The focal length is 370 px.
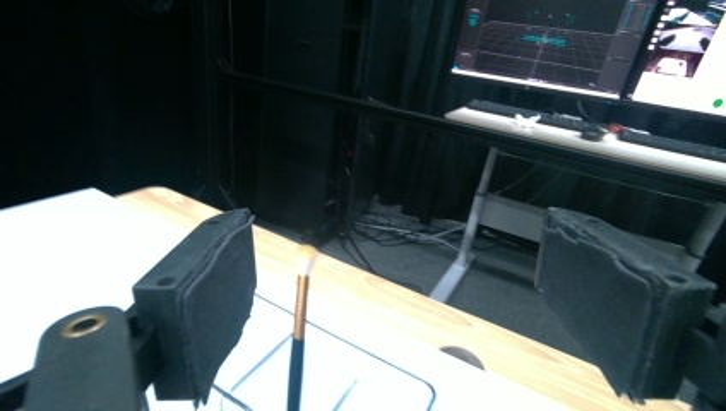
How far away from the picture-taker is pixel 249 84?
128.2 cm

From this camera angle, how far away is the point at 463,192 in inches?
82.98

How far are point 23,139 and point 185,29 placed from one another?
596mm

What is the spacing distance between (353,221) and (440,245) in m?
0.49

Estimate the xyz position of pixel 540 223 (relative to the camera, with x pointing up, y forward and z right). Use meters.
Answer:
(-0.079, 1.601, 0.767)

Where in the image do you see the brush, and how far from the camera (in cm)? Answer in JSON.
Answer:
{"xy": [298, 329], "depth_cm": 21.1}

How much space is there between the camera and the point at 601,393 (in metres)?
0.36

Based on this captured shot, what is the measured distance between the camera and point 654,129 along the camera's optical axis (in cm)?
141.3

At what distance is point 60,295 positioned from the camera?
34.6 cm

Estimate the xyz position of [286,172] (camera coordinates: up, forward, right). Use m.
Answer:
(0.154, 1.734, -0.351)

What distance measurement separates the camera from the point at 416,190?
7.196 feet

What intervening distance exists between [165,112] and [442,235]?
58.36 inches

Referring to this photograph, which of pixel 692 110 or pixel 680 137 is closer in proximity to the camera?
pixel 692 110

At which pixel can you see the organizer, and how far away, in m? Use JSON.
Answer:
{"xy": [360, 381], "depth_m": 0.305}

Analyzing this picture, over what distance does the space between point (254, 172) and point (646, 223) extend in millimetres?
1712

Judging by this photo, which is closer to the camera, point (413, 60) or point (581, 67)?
point (581, 67)

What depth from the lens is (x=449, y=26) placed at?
5.837ft

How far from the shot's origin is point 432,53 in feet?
6.10
